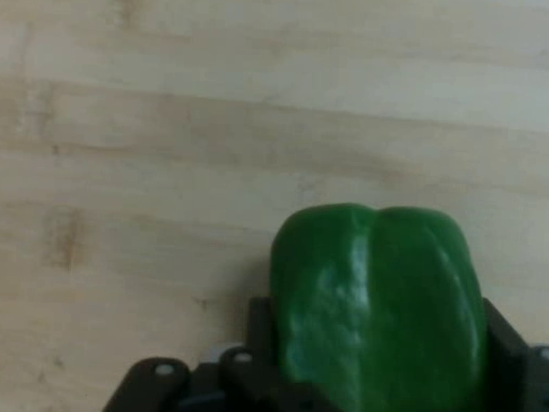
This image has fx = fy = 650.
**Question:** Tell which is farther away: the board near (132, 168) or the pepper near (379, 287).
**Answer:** That would be the board.

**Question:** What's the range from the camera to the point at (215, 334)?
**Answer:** Close to 22.7 cm.

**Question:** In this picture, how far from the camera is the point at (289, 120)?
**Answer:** Looks like 23.5 cm.

